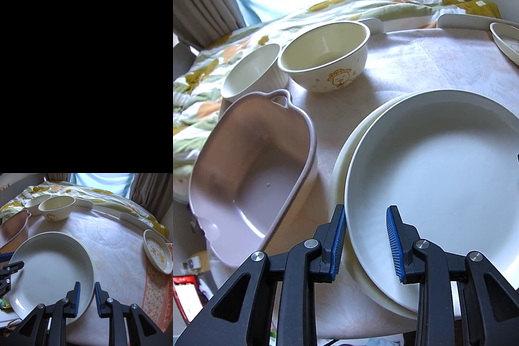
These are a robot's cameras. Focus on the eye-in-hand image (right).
- camera depth of the cream plate at (341,161): 0.136 m
- estimated depth of the cream cartoon bowl at (325,56): 0.215 m
- viewer distance to the spot at (403,84): 0.189 m
- spatial distance the white ribbed bowl at (252,68) to the pink handled baking dish at (250,173): 0.179 m
- the pink handled baking dish at (250,173) camera distance: 0.200 m
- farthest of the large white plate at (448,173) and the white ribbed bowl at (252,68): the white ribbed bowl
- farther from camera (the spot at (305,38) vs the spot at (408,287)): the spot at (305,38)
- direct distance the cream cartoon bowl at (325,56)–the cream plate at (341,161): 0.175 m
